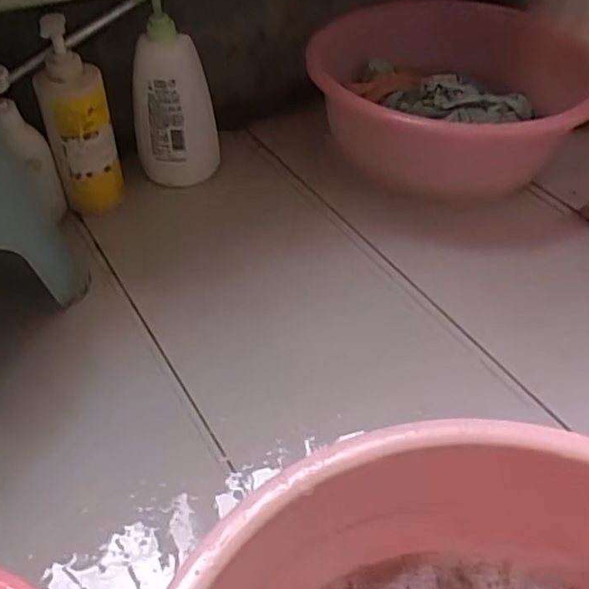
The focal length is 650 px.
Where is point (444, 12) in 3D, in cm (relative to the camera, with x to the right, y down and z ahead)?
(20.7, -39.0, 91.2)

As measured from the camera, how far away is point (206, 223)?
0.90 m

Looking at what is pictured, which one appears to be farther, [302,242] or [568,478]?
[302,242]

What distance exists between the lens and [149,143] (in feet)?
2.76

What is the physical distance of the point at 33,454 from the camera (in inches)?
27.43

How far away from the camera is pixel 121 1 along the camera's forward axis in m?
0.74

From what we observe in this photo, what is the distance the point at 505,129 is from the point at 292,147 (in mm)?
294

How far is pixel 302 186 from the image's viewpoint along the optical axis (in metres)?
0.91

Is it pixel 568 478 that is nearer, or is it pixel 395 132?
pixel 568 478

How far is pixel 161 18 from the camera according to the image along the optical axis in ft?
2.48

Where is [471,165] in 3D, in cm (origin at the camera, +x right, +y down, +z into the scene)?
(21.5, -15.8, 80.1)

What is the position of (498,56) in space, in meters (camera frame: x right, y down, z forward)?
(0.291, -0.341, 0.944)

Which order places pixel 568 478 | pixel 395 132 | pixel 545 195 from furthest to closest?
1. pixel 545 195
2. pixel 395 132
3. pixel 568 478

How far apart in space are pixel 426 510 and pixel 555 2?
0.75 metres

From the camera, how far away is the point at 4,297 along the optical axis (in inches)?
25.94

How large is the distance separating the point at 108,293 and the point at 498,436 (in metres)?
0.49

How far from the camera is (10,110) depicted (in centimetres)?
73.4

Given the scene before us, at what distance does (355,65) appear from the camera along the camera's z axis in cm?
98.2

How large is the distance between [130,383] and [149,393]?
2.4 cm

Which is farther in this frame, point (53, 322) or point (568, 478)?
point (53, 322)

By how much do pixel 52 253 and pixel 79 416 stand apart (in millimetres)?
185

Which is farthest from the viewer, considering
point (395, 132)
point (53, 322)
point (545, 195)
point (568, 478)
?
point (545, 195)

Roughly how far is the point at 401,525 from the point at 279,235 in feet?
1.65
